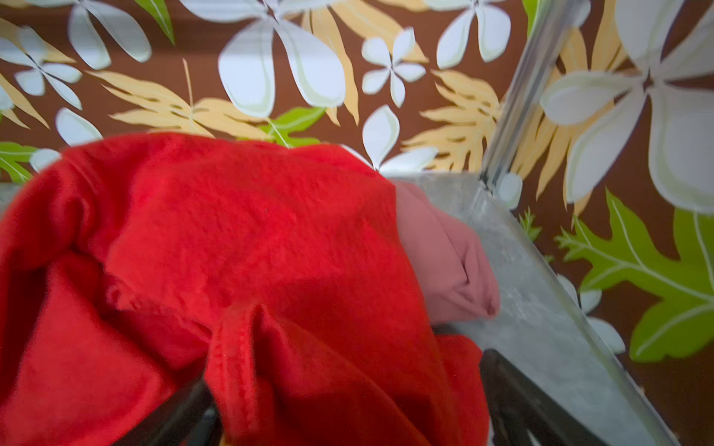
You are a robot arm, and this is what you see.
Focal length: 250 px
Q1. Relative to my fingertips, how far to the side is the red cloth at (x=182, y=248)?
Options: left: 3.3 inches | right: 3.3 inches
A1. left: 3.3 inches

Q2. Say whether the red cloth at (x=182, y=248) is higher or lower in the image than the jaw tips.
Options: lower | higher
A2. higher

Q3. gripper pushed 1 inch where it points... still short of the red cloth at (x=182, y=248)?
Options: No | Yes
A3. Yes

